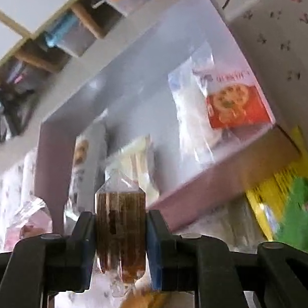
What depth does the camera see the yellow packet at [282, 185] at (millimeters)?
It's 245 millimeters away.
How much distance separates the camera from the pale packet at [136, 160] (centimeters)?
It's roughly 33.7 centimeters from the lens.
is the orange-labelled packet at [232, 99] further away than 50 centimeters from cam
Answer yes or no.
No
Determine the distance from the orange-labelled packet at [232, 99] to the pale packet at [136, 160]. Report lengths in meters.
I'd say 0.105 meters.
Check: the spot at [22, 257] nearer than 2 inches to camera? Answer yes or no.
No
